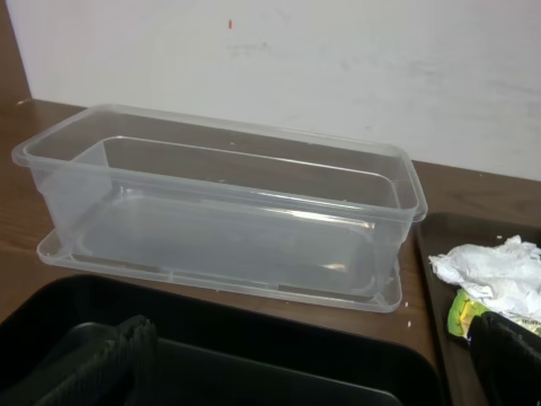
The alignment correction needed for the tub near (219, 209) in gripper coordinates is 7.3cm to the left and 5.8cm down.
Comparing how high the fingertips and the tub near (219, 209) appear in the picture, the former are lower.
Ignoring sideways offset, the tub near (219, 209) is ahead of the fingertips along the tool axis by 18.6cm.
